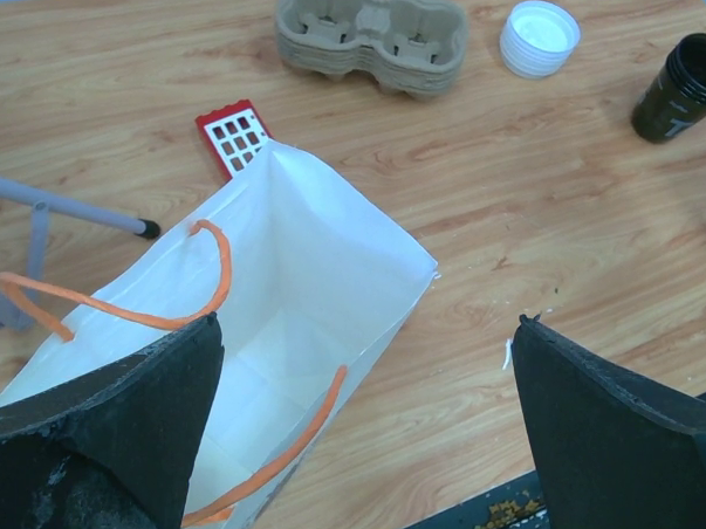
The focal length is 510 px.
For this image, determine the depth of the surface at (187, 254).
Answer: 26.1 centimetres.
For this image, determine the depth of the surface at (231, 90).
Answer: 60.6 centimetres.
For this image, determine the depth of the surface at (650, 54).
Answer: 69.7 centimetres.
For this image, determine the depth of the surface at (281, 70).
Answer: 62.4 centimetres.
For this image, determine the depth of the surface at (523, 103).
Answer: 64.1 centimetres.
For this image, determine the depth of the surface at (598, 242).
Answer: 57.4 centimetres.
